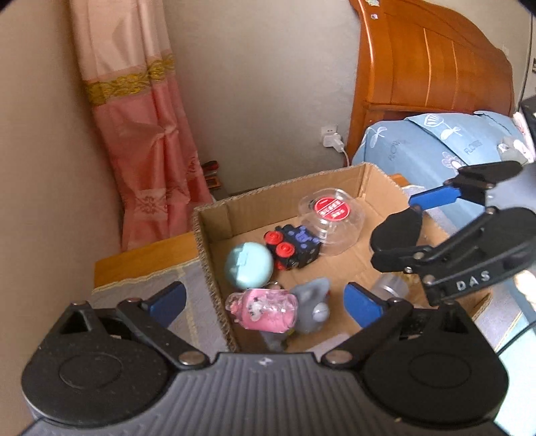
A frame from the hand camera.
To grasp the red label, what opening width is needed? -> About 4.2cm.
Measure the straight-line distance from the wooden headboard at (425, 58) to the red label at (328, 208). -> Roughly 104.0cm.
